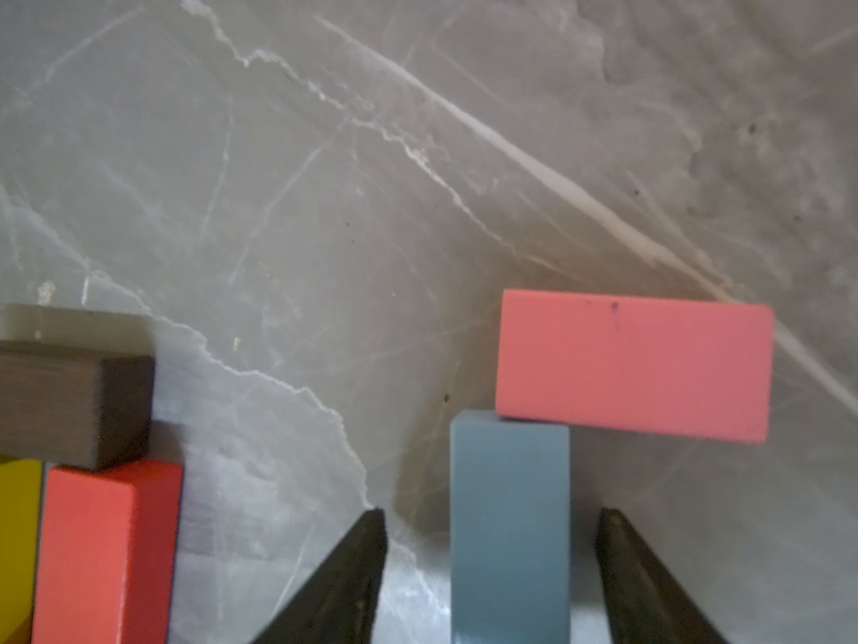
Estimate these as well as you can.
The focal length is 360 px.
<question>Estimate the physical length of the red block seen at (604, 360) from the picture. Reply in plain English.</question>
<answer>Taking its longest dimension, the red block seen at (604, 360) measures about 6.0 centimetres.</answer>
